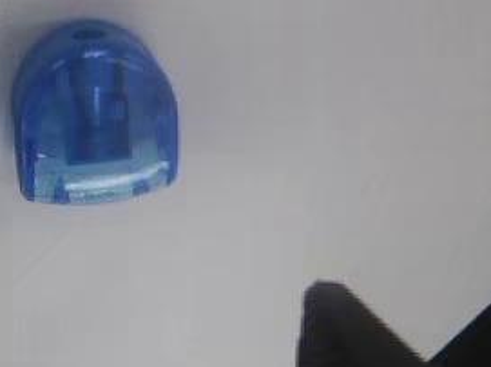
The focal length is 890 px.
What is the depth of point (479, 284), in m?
0.25
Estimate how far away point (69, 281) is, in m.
0.22
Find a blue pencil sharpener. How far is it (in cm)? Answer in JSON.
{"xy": [95, 103], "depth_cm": 18.8}
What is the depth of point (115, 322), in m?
0.23
